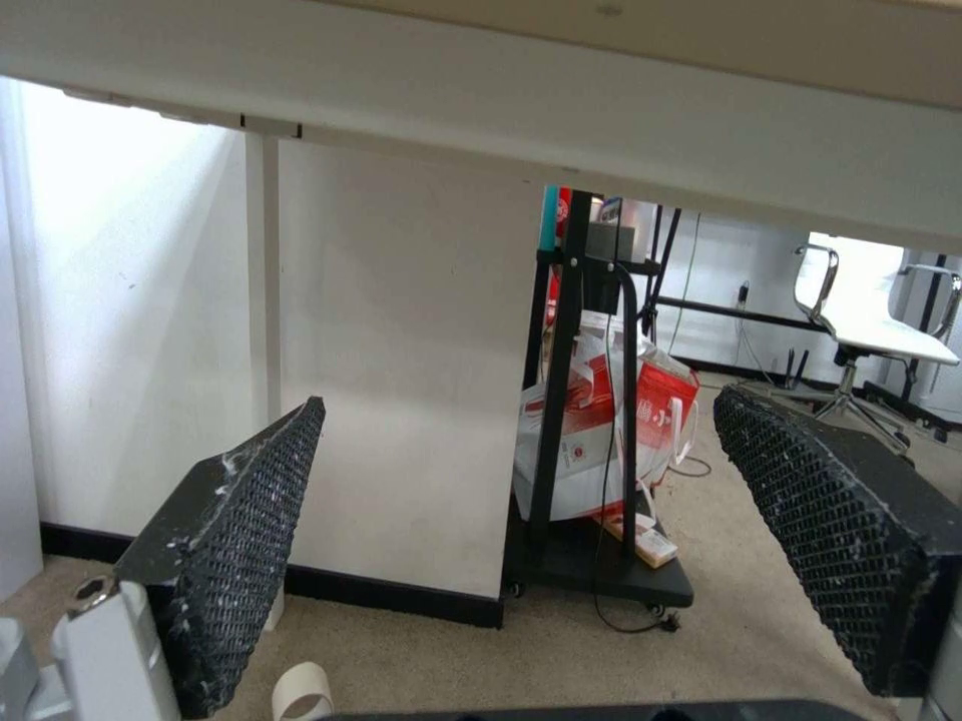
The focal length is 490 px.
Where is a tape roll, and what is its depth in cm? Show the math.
Pixel: (302, 692)
Opposite edges: (273, 691), (329, 691)
Size in pixels = 329 - 273 = 56 px
Real size ≈ 8.2 cm
Depth = focal length * real size / size in pixels = 490 * 8.2 / 56 = 71.7 cm
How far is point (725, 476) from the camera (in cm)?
170.4
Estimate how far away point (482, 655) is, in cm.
91.1
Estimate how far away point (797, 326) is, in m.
2.698
